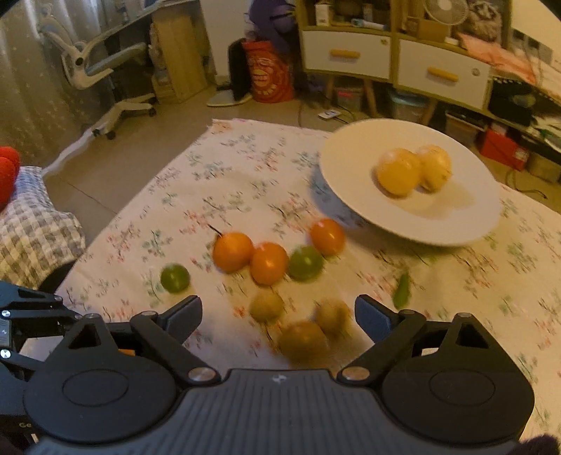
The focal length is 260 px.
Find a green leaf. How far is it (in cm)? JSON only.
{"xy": [402, 294], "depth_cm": 20.1}
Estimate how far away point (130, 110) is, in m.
1.436
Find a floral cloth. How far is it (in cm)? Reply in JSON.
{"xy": [250, 177], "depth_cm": 30.8}
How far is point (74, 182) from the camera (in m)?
1.103
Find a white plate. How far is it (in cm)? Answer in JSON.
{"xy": [456, 215], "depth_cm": 22.3}
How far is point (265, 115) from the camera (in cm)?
112.1
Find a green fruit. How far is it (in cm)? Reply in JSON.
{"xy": [174, 277], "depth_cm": 21.8}
